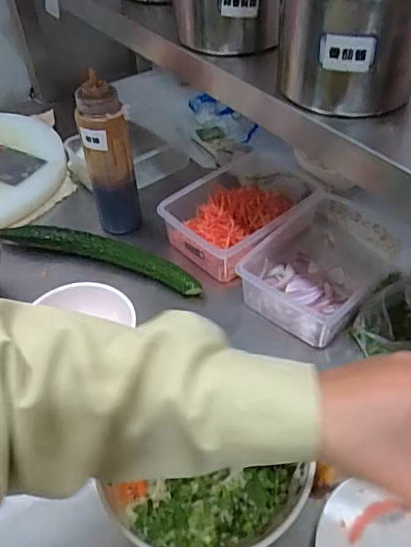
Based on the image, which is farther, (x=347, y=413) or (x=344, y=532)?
(x=344, y=532)

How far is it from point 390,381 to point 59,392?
196 millimetres

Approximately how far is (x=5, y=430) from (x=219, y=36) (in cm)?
48.1

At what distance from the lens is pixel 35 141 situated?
41.01 inches

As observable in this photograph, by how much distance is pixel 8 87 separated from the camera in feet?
3.923

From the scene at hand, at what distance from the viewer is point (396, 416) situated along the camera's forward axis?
287 millimetres

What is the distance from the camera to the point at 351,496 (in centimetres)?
50.9

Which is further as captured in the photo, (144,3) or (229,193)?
(229,193)

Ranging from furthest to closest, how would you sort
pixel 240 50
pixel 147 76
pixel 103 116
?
pixel 147 76 > pixel 103 116 > pixel 240 50

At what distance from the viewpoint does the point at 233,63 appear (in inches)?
23.46

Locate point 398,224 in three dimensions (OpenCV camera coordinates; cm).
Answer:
(30.2, -7.6, 78.6)

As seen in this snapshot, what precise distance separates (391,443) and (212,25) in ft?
1.593

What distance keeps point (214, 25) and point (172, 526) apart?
1.704 ft

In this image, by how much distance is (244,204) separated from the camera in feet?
2.599

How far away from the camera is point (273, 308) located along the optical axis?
67.8cm

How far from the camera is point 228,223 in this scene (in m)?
0.777

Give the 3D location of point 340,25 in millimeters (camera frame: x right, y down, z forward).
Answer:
(116, -212, 431)

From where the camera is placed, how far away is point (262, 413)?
0.303 metres

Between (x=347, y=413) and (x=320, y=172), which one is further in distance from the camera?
(x=320, y=172)

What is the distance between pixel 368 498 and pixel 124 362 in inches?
13.23

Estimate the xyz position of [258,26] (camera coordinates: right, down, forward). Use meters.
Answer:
(0.058, -0.272, 0.558)

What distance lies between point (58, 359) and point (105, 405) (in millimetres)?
40

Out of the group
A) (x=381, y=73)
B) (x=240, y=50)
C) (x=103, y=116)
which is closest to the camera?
(x=381, y=73)
